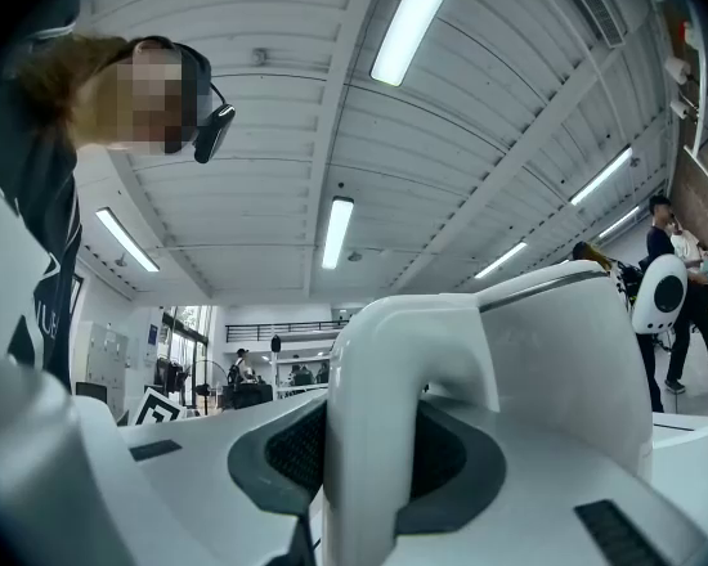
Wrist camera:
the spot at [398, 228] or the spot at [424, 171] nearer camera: the spot at [424, 171]
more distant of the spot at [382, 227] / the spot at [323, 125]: the spot at [382, 227]
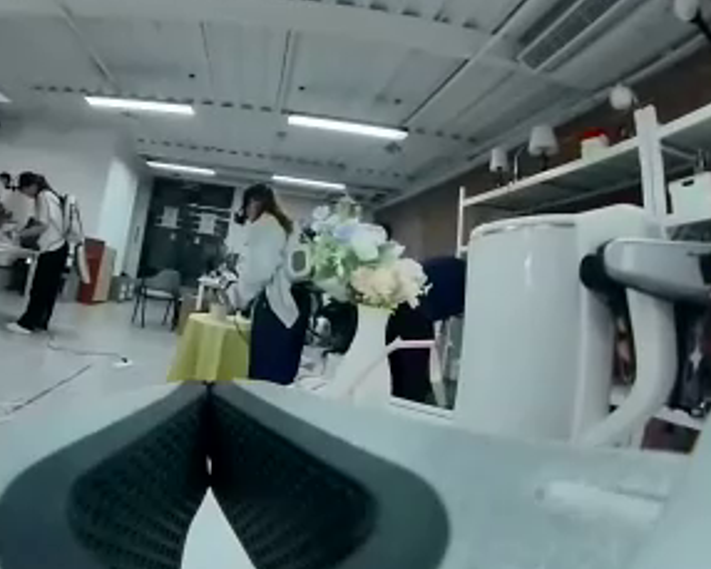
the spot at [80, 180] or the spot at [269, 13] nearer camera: the spot at [269, 13]
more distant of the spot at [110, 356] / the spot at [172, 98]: the spot at [172, 98]
